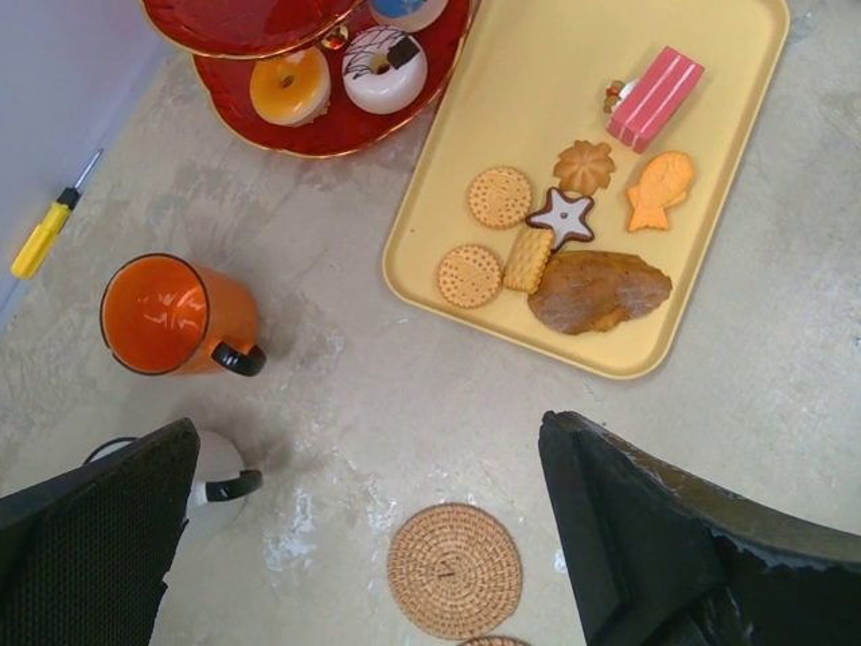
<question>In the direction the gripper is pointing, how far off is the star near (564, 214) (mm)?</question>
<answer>271 mm.</answer>
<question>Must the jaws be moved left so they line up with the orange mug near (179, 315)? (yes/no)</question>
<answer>Yes.</answer>
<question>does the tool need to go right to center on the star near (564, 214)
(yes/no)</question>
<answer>Yes.</answer>
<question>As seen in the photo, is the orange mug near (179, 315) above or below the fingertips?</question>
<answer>Above.</answer>
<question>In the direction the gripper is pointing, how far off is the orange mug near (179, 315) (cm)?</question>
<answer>23.9 cm.</answer>
